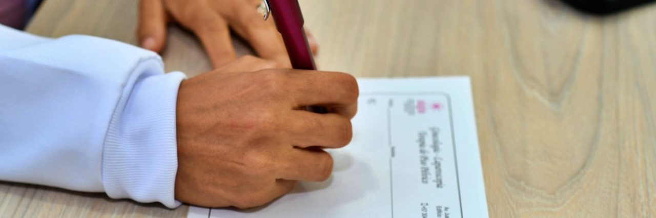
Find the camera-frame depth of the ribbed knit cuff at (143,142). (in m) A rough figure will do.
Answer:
~0.53 m.
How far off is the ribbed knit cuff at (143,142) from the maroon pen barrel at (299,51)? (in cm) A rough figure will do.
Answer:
~11 cm.
